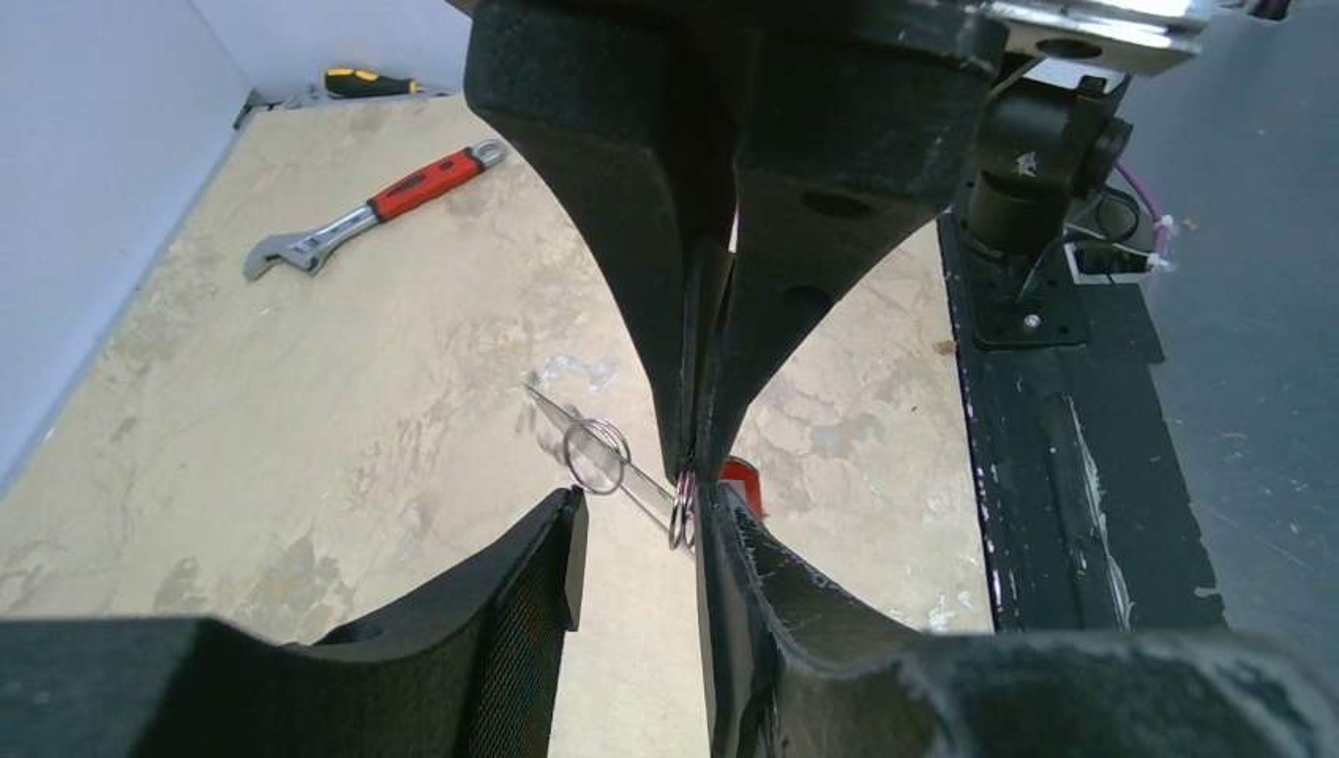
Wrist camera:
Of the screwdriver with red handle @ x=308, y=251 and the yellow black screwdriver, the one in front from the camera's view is the screwdriver with red handle.
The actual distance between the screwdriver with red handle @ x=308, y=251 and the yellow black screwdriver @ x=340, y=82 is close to 284 mm.
